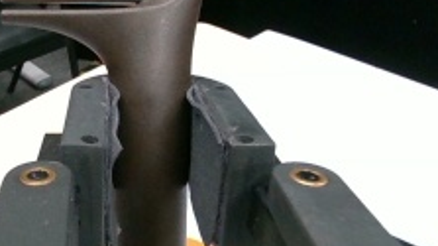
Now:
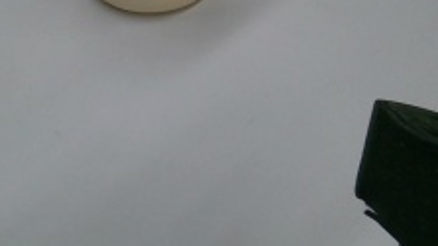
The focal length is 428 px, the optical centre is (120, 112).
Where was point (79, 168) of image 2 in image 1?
out of view
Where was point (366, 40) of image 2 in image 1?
out of view
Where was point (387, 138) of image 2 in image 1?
on the gripper
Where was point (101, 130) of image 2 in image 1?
out of view
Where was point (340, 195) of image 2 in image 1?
out of view
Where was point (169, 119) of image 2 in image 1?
out of view
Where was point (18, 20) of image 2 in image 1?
out of view
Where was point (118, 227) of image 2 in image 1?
out of view
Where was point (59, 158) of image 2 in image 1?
out of view
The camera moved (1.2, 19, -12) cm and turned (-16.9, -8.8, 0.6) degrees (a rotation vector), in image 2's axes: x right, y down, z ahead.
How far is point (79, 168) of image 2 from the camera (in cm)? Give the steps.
Match in image 1: out of view, so can't triangulate
Depth by eye ≈ 23.3 cm
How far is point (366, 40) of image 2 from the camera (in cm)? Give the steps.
Match in image 1: out of view, so can't triangulate
Depth by eye ≈ 27.2 cm
